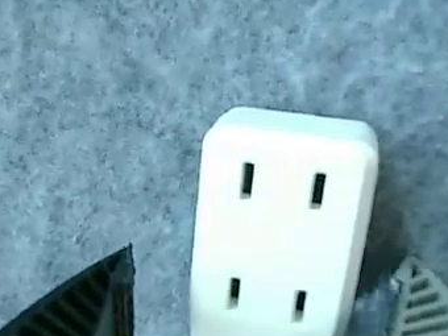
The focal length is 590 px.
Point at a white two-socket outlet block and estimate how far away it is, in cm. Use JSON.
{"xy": [286, 194], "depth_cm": 10.2}
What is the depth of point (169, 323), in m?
0.138
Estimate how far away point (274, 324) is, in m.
0.110
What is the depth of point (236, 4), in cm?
11.5
